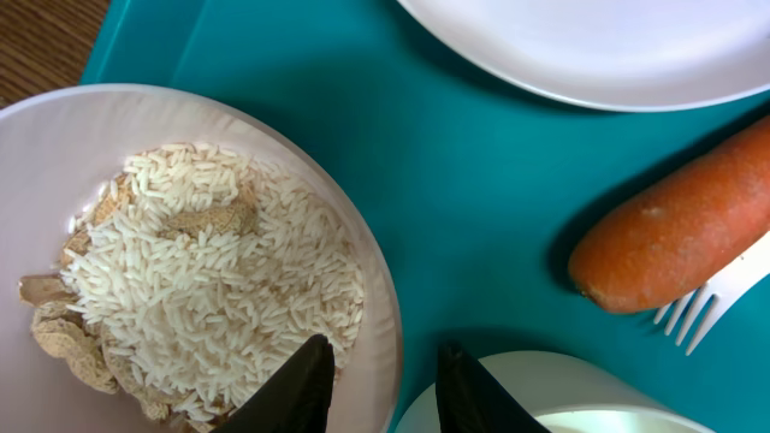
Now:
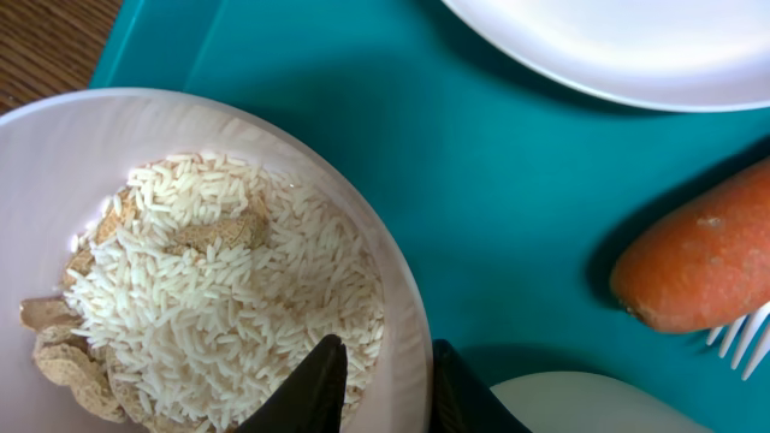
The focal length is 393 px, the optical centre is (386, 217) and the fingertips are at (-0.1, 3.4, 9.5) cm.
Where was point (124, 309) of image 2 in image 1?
[119, 288]
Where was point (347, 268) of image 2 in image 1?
[329, 256]
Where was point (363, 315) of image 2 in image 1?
[344, 300]
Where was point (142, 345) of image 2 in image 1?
[135, 322]
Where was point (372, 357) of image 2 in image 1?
[350, 339]
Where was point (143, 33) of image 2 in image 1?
[130, 34]
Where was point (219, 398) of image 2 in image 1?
[207, 373]
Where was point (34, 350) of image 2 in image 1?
[32, 324]
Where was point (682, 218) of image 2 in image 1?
[629, 209]
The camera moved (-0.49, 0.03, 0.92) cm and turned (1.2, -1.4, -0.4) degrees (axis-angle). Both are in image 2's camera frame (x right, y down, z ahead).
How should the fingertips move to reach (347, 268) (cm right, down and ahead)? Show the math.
Same point in image 1: (329, 256)
Lens distortion: small
Without the rotation = (329, 256) rotated by (-1.2, 1.4, 0.4) degrees = (338, 264)
Shift in x = 338 − 347 = -9 px, too small to triangulate
Depth ≈ 11.0 cm
Right of the camera = (x − centre x) × depth ÷ focal length = (347 − 386) × 11.0 ÷ 393 = -1.1 cm
Down from the camera = (y − centre y) × depth ÷ focal length = (268 − 217) × 11.0 ÷ 393 = 1.4 cm
Offset = (right, down, depth) − fingertips = (-1.1, 1.4, 11.0) − (-0.1, 3.4, 9.5) = (-1.0, -2.0, 1.5) cm
Between the fingers? no
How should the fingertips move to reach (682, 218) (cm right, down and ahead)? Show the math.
Same point in image 1: (629, 209)
Lens distortion: small
Without the rotation = (629, 209) rotated by (-1.2, 1.4, 0.4) degrees = (642, 219)
Shift in x = 642 − 682 = -40 px
Pixels from centre = 642 − 386 = 256 px
Depth = (focal length × move right − pixels from centre × move ahead) ÷ shift = (393 × (-0.49) − 256 × 0.92) ÷ (-40) = (-192.57 − 235.52) ÷ (-40) = -428.09 ÷ (-40) = 10.7 cm
Right of the camera = (x − centre x) × depth ÷ focal length = (682 − 386) × 10.7 ÷ 393 = 8.1 cm
Down from the camera = (y − centre y) × depth ÷ focal length = (218 − 217) × 10.7 ÷ 393 = 0.0 cm
Offset = (right, down, depth) − fingertips = (8.1, 0.0, 10.7) − (-0.1, 3.4, 9.5) = (8.2, -3.4, 1.2) cm
Between the fingers? no
